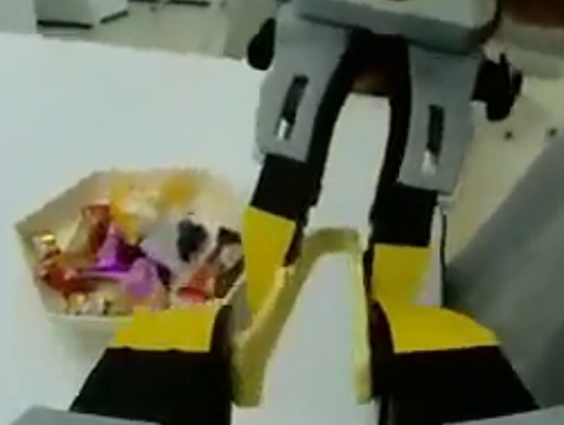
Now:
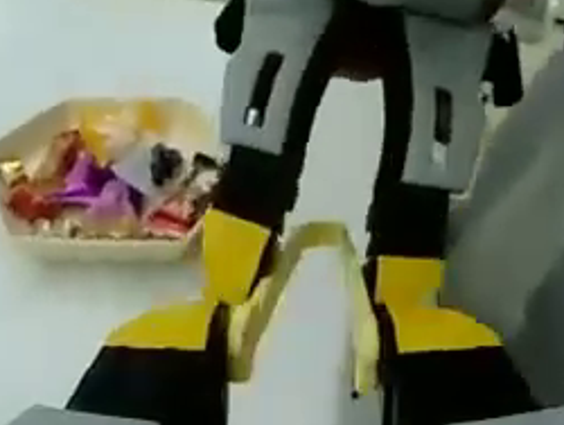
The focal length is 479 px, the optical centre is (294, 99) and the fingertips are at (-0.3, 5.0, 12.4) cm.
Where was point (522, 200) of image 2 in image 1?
[529, 272]
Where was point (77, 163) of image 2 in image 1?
[108, 239]
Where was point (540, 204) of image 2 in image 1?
[546, 274]
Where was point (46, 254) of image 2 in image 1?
[80, 329]
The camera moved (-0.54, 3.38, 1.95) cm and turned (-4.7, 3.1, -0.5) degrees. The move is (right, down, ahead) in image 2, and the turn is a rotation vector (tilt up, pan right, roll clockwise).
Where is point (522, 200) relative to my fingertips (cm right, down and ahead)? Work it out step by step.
Same point in image 1: (529, 272)
Lens distortion: too large to triangulate
Depth ≈ 30.1 cm
Right of the camera ≈ 15.8 cm
Down from the camera ≈ 7.0 cm
From the fingertips = (right, down, depth) − fingertips = (15.8, 7.0, 30.1) − (-0.3, 5.0, 12.4) = (16.1, 2.0, 17.7) cm
Is that point where the fingertips would close? no
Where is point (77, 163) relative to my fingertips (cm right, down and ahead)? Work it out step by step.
Same point in image 1: (108, 239)
Lens distortion: too large to triangulate
Depth ≈ 33.8 cm
Right of the camera ≈ -16.7 cm
Down from the camera ≈ 4.9 cm
From the fingertips = (right, down, depth) − fingertips = (-16.7, 4.9, 33.8) − (-0.3, 5.0, 12.4) = (-16.4, -0.1, 21.4) cm
Is that point where the fingertips would close? no
